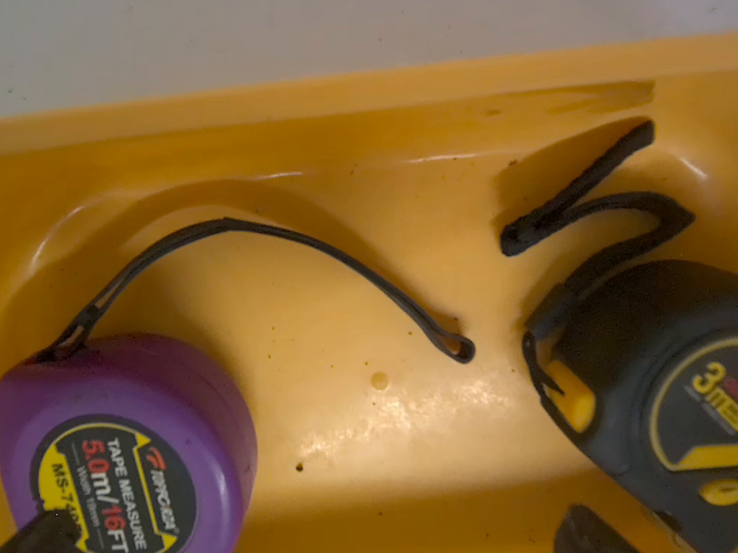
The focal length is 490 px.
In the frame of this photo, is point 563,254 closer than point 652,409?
No

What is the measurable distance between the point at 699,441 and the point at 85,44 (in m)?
0.193

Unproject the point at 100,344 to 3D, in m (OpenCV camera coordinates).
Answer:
(-0.078, 0.018, 0.136)

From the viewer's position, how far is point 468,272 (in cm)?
15.6

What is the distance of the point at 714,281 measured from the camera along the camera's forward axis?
0.454ft

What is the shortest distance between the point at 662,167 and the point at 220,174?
0.423 ft

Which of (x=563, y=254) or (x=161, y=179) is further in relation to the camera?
(x=563, y=254)

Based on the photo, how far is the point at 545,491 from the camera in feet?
0.587

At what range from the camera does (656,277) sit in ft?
0.474

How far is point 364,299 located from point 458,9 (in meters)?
0.083

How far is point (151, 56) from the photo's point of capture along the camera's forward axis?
0.132m

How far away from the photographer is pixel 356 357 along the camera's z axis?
0.522 ft

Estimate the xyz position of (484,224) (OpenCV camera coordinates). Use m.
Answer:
(0.034, -0.015, 0.153)

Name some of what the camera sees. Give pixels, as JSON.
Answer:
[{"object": "storage box", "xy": [305, 102]}]

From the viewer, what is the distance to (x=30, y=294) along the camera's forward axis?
0.141 meters

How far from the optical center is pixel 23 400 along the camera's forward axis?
0.121m

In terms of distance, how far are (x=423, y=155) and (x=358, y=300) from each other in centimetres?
4.5
